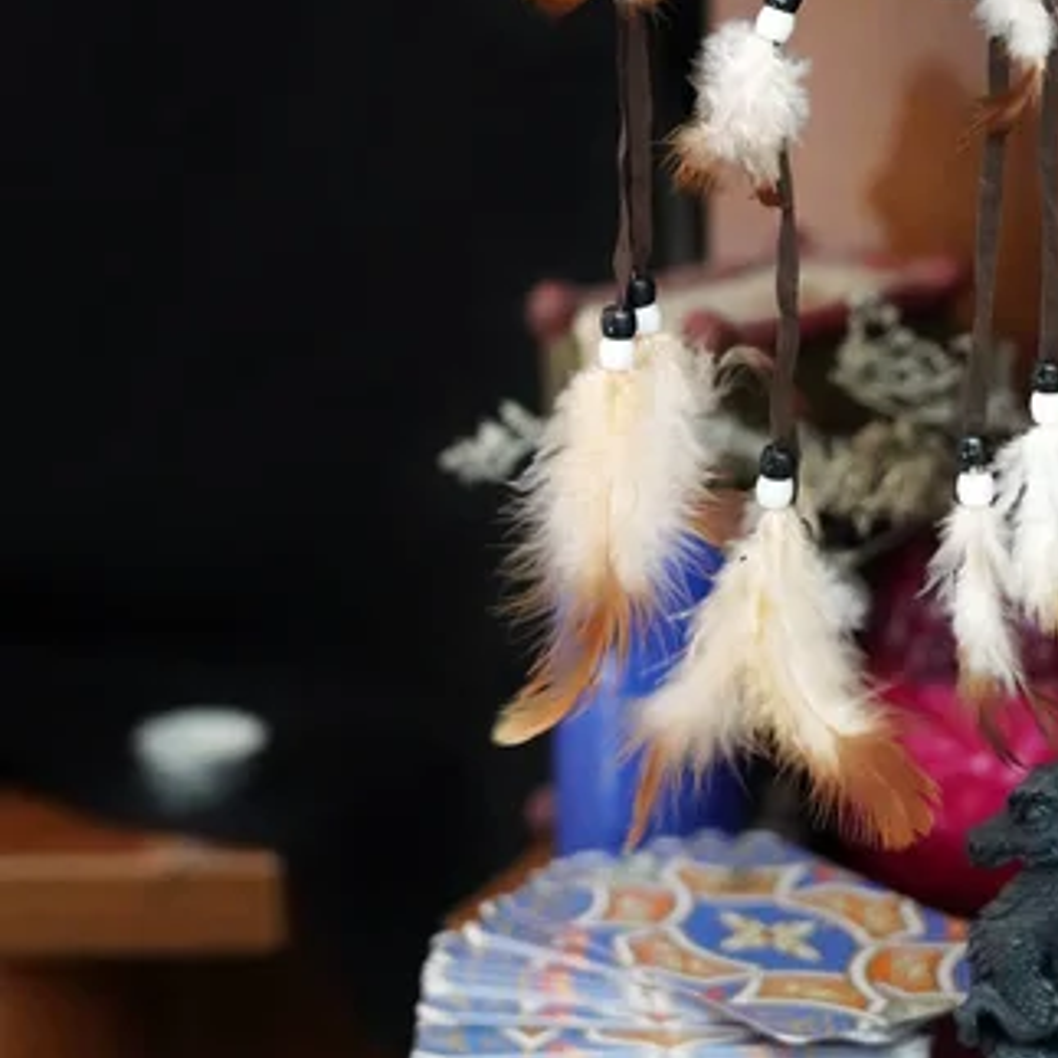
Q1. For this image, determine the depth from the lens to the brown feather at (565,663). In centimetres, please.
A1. Approximately 73.3 centimetres.

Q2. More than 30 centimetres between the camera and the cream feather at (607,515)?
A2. Yes

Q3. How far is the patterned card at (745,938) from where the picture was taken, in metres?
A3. 0.838 metres, roughly.

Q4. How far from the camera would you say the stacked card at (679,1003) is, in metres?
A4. Its depth is about 0.804 metres.

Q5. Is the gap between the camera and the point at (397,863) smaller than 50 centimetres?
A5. No

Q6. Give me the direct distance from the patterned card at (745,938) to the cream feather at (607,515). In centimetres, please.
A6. I get 15.7 centimetres.

